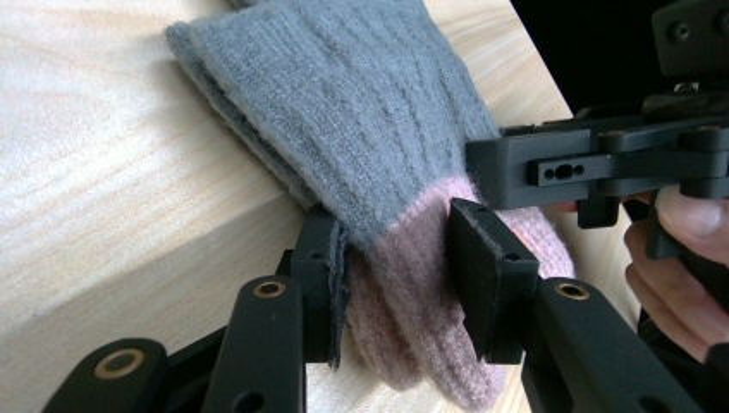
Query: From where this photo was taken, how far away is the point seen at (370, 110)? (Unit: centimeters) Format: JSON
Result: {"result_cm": 9.8}
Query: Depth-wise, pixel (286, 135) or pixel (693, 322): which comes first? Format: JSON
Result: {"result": "pixel (286, 135)"}
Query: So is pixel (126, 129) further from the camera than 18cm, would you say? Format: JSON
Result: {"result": false}
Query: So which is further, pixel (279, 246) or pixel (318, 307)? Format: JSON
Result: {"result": "pixel (279, 246)"}
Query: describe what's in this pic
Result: A folded grey and pink knit item lies on a light wood-grain surface between black gripper jaws, with a second black gripper and part of a person's hand on the right.
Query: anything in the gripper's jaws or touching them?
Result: grey and pink knit item
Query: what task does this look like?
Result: Looks like handling or folding a knit clothing item with two grippers.
